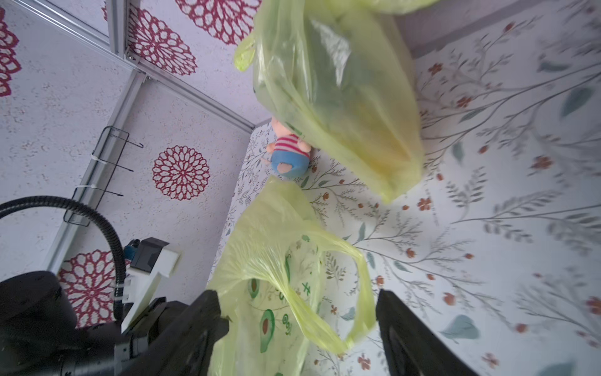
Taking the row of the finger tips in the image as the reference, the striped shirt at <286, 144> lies above it.
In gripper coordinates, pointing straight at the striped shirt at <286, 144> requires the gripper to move down.
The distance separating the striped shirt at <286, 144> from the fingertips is 361 mm.
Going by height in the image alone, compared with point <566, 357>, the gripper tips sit higher.
